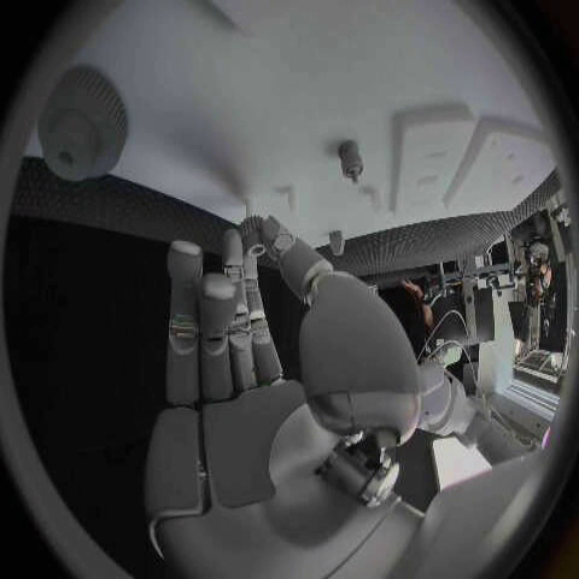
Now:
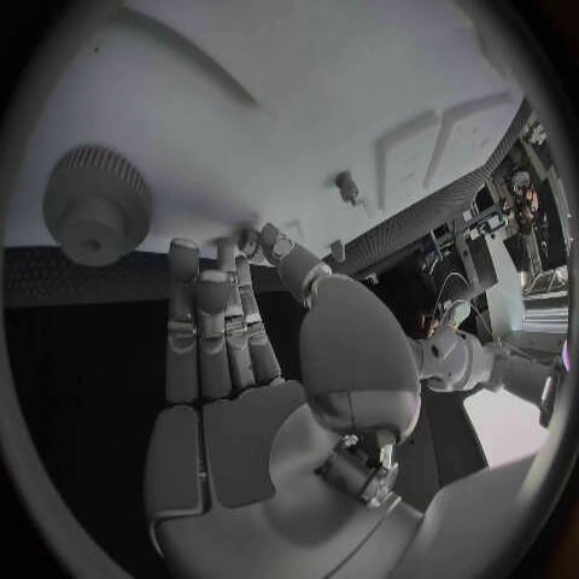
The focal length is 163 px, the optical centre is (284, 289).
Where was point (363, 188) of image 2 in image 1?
[371, 172]
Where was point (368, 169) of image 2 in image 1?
[381, 150]
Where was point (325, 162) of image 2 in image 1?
[326, 119]
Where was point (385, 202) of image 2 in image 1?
[397, 202]
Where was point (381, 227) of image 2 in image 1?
[389, 234]
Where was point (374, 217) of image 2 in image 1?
[382, 218]
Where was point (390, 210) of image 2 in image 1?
[401, 216]
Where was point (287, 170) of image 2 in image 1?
[278, 117]
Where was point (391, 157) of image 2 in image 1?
[410, 141]
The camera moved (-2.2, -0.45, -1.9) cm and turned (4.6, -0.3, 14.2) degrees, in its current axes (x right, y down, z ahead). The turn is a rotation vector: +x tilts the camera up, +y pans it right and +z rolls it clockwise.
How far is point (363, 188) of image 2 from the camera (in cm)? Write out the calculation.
Same point in image 1: (371, 172)
Lens distortion: too large to triangulate
Depth by eye ~ 13.2 cm
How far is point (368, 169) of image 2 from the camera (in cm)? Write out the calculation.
Same point in image 1: (381, 150)
Lens distortion: too large to triangulate
Depth by eye ~ 10.9 cm
